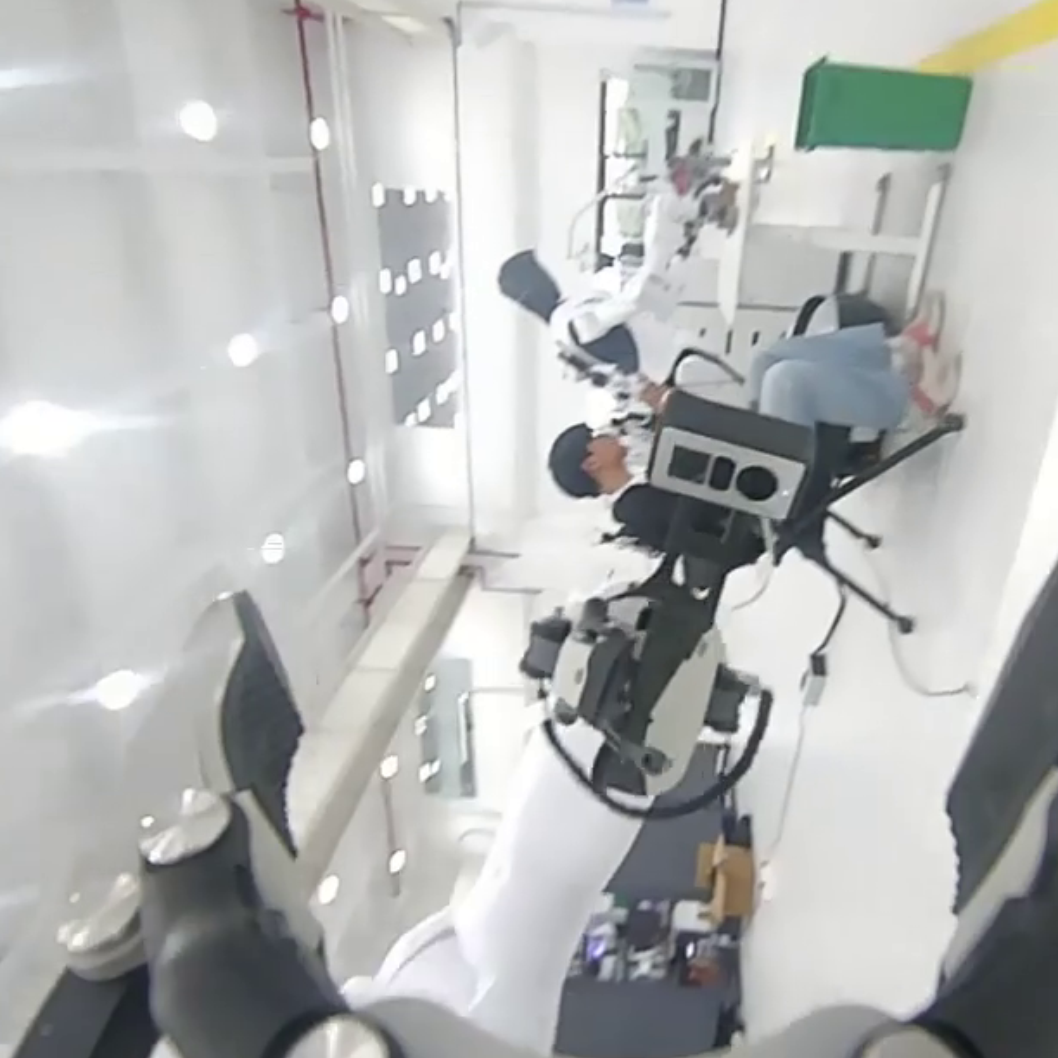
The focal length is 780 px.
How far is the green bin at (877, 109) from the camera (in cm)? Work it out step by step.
True span: about 48.4 cm
Edges: (798, 103), (963, 122)
Span in the image = sqrt((963 - 798)^2 + (122 - 103)^2) = 166 px
Depth = focal length * true span / span in the image = 780 * 48.4 / 166 = 227.4 cm
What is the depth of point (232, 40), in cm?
488.9
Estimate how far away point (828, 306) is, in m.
2.66
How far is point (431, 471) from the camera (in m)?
6.96
